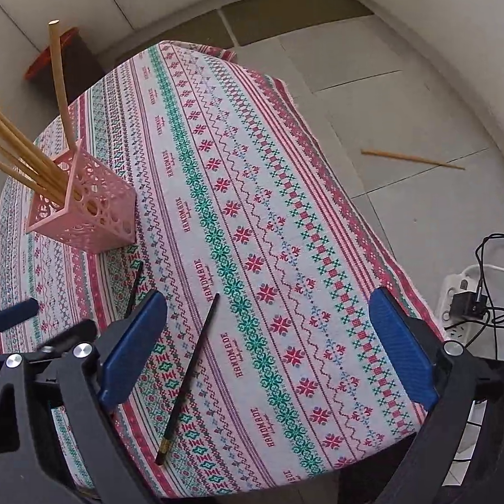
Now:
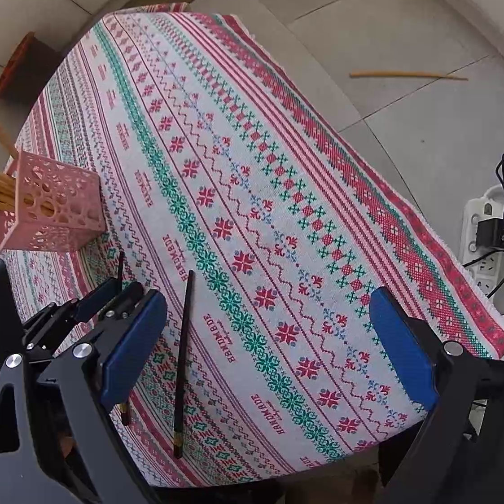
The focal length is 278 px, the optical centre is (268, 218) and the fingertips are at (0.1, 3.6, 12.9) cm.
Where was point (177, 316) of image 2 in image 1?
[194, 331]
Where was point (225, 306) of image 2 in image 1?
[242, 328]
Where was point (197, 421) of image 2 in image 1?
[190, 429]
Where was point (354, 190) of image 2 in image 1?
[364, 251]
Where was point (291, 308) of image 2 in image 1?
[300, 335]
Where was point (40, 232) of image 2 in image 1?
[78, 226]
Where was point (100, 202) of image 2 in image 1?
[134, 216]
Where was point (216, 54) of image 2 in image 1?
[268, 116]
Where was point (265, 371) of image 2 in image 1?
[268, 387]
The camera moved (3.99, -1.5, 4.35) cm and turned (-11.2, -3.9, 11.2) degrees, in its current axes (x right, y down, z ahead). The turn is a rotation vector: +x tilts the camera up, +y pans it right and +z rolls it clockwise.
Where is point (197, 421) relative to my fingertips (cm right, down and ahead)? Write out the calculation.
Same point in image 1: (190, 429)
Lens distortion: too large to triangulate
Depth ~ 19.0 cm
Right of the camera ~ -6.3 cm
Down from the camera ~ 17.8 cm
From the fingertips = (right, down, depth) - fingertips = (-6.3, 17.8, 19.0) - (0.1, 3.6, 12.9) = (-6.4, 14.2, 6.1) cm
Between the fingers? no
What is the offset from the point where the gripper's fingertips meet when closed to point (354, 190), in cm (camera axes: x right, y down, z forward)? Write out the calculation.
Same point in image 1: (364, 251)
Lens distortion: too large to triangulate
Depth ~ 17.7 cm
Right of the camera ~ 5.7 cm
Down from the camera ~ -1.8 cm
From the fingertips = (right, down, depth) - fingertips = (5.7, -1.8, 17.7) - (0.1, 3.6, 12.9) = (5.6, -5.4, 4.8) cm
Between the fingers? no
